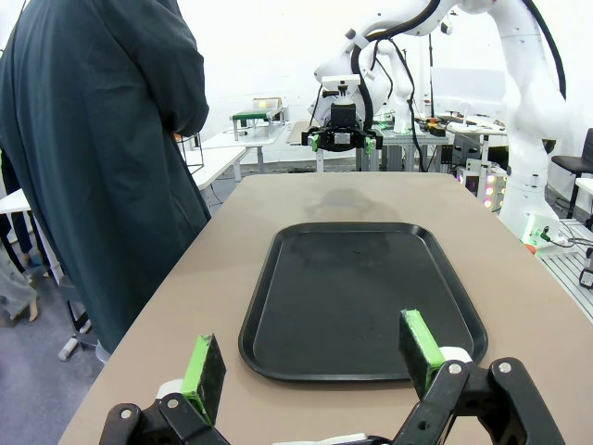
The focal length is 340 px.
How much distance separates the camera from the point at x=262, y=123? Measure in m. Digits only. 2.737
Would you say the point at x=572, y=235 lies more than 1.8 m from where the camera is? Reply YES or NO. NO.
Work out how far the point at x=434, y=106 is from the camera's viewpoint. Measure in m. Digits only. 2.362
